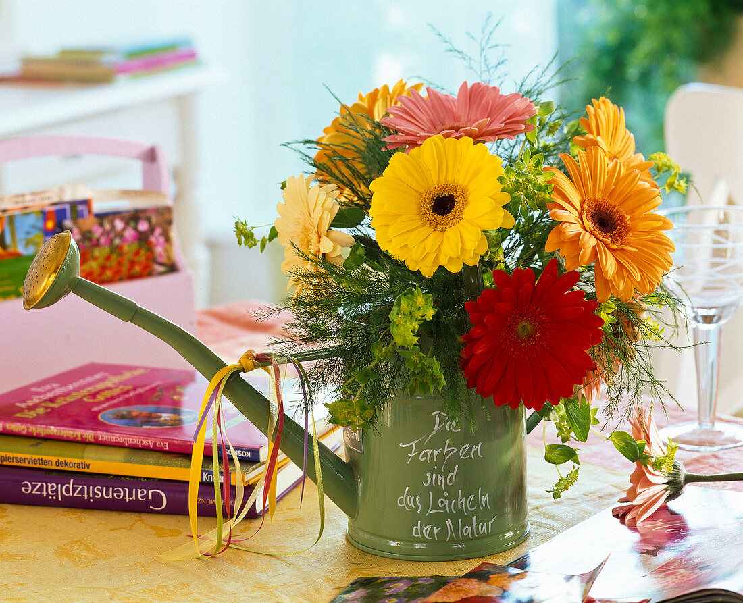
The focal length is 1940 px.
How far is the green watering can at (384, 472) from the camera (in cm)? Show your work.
Opposite edges: (22, 301), (527, 498)
Real size ~ 40.8 cm
Size in pixels = sqrt((527 - 22)**2 + (498 - 301)**2) = 542 px
Depth = focal length * real size / size in pixels = 1940 * 40.8 / 542 = 146.0 cm
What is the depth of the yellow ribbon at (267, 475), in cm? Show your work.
Opposite edges: (250, 350), (258, 553)
Real size ~ 15.4 cm
Size in pixels = sqrt((258 - 250)**2 + (553 - 350)**2) = 203 px
Depth = focal length * real size / size in pixels = 1940 * 15.4 / 203 = 147.2 cm
